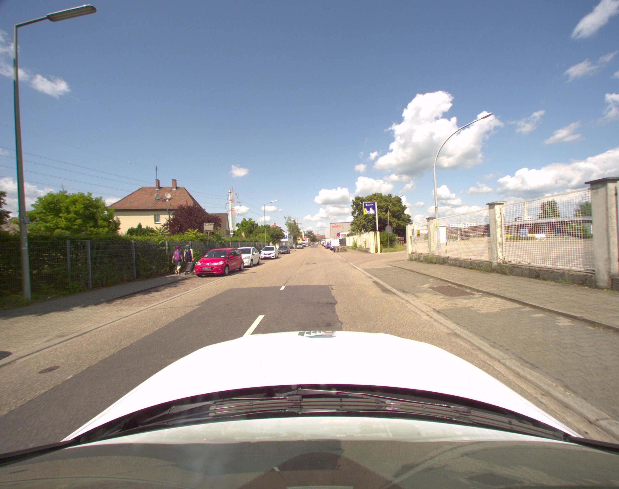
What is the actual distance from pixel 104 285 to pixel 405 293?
1163 centimetres

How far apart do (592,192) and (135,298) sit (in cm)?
1295

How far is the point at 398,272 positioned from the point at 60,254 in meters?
13.7

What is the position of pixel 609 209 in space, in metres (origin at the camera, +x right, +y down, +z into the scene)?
(6.33, -0.71, 4.96)

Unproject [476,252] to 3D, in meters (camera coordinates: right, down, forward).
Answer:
(6.47, 0.37, 9.24)

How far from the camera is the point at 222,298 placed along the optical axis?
283 inches

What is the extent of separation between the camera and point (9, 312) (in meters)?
6.30

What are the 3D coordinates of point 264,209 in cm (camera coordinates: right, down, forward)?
(-821, -546, 3855)

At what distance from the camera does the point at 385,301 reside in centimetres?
598

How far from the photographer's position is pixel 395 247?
94.4 ft

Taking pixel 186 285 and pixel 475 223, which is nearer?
pixel 475 223

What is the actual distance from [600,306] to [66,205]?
3462 centimetres

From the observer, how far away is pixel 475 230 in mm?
9182

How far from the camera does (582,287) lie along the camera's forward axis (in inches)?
212

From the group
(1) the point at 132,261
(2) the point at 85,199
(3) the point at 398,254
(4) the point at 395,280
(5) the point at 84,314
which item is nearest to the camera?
(5) the point at 84,314

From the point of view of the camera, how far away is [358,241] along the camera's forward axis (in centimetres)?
3553

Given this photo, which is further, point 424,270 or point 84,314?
point 424,270

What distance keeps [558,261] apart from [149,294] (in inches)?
503

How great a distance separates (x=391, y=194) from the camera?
199ft

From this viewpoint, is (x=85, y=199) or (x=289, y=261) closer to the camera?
(x=289, y=261)

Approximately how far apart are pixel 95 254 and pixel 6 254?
7.69 feet

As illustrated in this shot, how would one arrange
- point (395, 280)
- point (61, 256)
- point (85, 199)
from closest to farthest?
point (395, 280)
point (61, 256)
point (85, 199)

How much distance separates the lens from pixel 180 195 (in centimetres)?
3516
